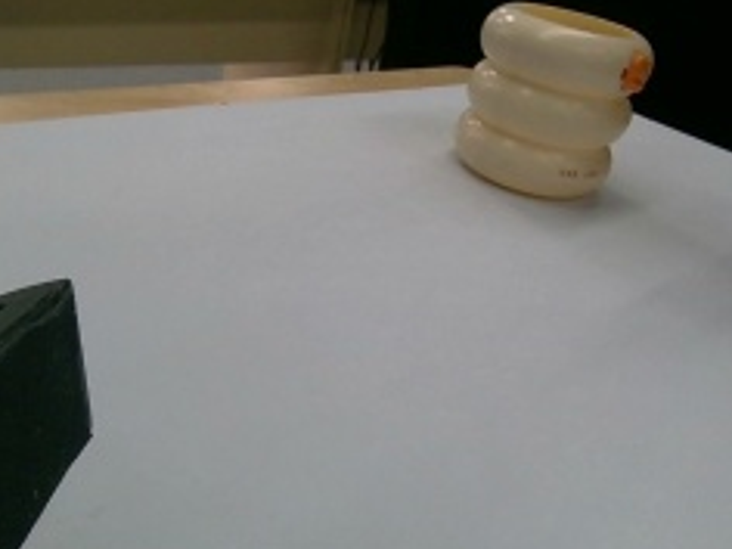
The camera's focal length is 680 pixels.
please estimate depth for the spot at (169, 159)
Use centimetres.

37.2

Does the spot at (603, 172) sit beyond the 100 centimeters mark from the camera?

no

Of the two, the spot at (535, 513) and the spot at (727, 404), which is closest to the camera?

spot at (535, 513)

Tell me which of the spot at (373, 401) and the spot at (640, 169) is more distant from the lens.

spot at (640, 169)

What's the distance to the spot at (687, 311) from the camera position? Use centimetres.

33.6

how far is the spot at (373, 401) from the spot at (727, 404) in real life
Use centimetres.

15.0

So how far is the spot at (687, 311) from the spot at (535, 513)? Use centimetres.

17.9

